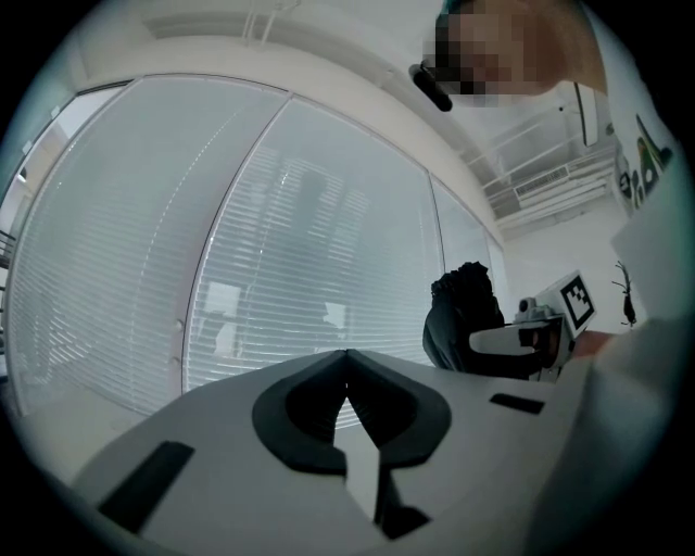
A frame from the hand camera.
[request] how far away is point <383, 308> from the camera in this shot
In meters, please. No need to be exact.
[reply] 0.62
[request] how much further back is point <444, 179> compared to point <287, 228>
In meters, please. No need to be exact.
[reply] 0.77
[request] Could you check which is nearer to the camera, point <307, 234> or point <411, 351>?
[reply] point <307, 234>
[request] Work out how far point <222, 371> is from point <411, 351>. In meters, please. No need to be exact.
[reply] 0.69
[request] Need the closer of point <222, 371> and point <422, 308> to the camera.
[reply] point <222, 371>
